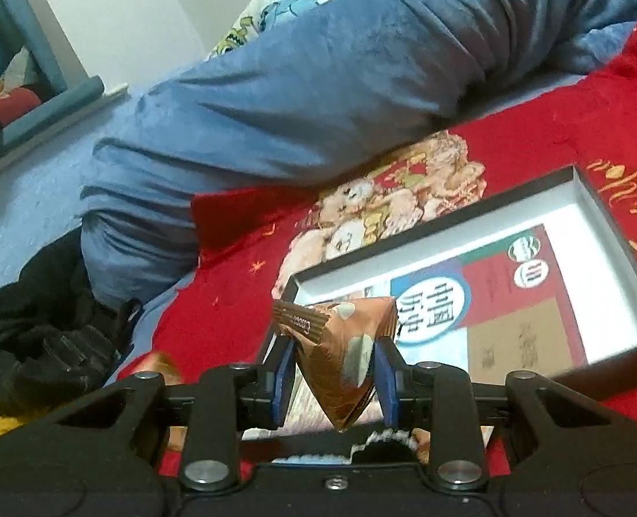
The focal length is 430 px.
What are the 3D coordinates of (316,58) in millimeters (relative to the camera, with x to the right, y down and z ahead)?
(-4, -299, 597)

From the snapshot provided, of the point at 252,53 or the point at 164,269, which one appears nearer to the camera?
the point at 252,53

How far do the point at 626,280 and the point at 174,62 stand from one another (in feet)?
4.731

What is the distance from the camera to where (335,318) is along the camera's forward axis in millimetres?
134

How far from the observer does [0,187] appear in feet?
2.778

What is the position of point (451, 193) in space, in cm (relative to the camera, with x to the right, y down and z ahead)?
(16.1, -7.8, 50.2)

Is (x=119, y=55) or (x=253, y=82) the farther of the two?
(x=119, y=55)

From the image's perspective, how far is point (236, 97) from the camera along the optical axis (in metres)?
0.663

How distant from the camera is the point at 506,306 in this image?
31.1cm

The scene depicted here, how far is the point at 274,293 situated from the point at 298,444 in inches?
11.03

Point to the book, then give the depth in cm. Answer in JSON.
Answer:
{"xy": [500, 304], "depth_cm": 31.6}

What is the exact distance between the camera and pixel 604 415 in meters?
0.064

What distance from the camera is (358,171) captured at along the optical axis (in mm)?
722

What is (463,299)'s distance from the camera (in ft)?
1.137

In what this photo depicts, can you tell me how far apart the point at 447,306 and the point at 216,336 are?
12.26 inches

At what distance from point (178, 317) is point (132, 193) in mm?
245

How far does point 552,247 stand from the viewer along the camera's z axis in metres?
0.324

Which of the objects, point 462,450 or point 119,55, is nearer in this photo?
point 462,450
